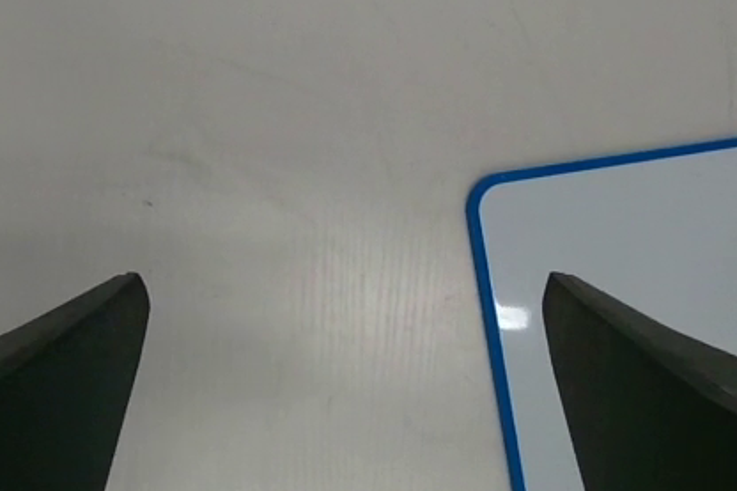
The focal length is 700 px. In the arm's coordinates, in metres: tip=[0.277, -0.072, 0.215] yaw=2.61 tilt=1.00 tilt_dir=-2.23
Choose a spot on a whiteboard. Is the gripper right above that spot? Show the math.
Whiteboard: pixel (702, 288)
Where the gripper would land: (268, 286)
Error right in the picture ≈ 0.252 m
Error up in the picture ≈ 0.000 m
Picture right, in the arm's axes = (cos(yaw), sin(yaw)) = (cos(2.61), sin(2.61)) = (-0.862, 0.507)
Picture up, in the arm's axes = (-sin(yaw), cos(yaw)) = (-0.507, -0.862)
Move = error right × picture right + error up × picture up = 0.252 × (-0.862, 0.507) + 0.000 × (-0.507, -0.862) = (-0.217, 0.128) m
Target = tip + move = (0.277, -0.072) + (-0.217, 0.128) = (0.060, 0.056) m
Distance to move = √((-0.217)² + 0.128²) = 0.252 m
Lined up (within 0.02 m)? 0.252 ≥ 0.02, so no
